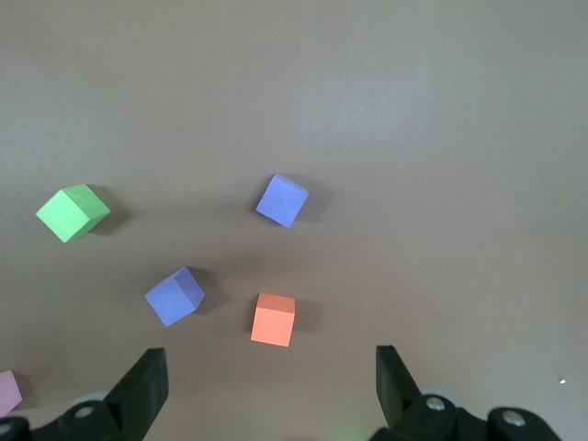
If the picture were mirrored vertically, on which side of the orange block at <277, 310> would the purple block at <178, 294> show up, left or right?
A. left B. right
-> A
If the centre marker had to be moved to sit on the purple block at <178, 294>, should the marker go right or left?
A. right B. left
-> B
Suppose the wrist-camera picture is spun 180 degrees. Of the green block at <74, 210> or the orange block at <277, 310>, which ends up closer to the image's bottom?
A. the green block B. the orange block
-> A
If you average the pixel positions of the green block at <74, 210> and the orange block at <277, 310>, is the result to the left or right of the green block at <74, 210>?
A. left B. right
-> B
